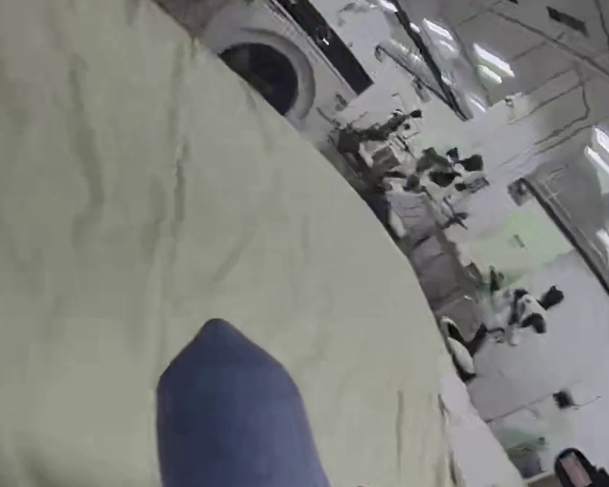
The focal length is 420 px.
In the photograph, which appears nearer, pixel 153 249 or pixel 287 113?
pixel 153 249

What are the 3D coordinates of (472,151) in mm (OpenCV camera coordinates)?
(2794, -1657, 6805)

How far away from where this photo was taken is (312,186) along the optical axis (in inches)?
31.26

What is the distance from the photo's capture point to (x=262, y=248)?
44.8cm

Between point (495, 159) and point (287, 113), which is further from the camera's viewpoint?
point (495, 159)

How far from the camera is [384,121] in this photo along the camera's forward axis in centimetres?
725.4

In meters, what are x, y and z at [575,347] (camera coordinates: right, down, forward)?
(3.480, 1.050, 4.598)

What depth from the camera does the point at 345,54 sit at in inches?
58.46

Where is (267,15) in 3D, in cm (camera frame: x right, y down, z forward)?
(-9.6, -79.5, 134.3)

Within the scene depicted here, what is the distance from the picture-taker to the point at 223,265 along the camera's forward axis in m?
0.359

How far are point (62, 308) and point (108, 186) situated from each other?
0.119 metres

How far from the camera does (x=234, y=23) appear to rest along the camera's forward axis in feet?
4.434

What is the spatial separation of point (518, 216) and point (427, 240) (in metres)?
1.542

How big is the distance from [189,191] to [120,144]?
79mm

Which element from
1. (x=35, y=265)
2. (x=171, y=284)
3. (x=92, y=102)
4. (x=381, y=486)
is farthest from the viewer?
(x=381, y=486)

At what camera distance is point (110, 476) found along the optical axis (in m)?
0.160

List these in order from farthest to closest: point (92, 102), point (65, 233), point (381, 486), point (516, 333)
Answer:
point (516, 333), point (381, 486), point (92, 102), point (65, 233)

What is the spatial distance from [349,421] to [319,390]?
57mm

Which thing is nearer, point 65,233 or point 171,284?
point 65,233

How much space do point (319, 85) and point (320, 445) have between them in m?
1.439

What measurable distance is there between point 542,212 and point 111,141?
616.6 centimetres

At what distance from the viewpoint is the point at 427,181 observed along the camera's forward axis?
4.712m

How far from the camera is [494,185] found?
7.096 m
